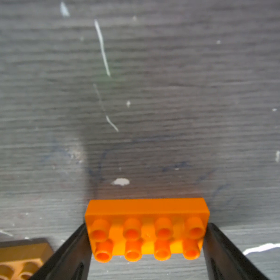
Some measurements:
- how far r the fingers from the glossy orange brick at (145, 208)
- around 0.024 m
